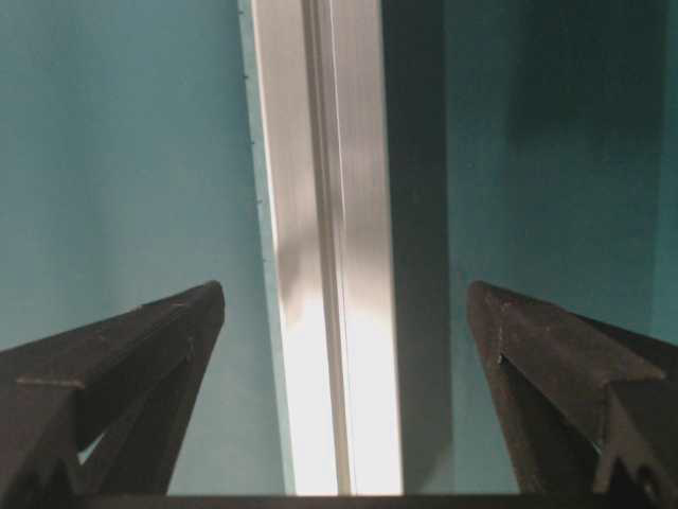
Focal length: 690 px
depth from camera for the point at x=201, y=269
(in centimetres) Approx. 22.4 centimetres.
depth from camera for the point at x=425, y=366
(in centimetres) Approx. 23.3 centimetres.
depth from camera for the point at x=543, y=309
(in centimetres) Approx. 12.4 centimetres.
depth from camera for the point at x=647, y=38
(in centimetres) Approx. 20.1 centimetres.
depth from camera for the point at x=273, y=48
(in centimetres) Approx. 15.7 centimetres.
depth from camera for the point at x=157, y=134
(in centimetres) Approx. 21.1 centimetres.
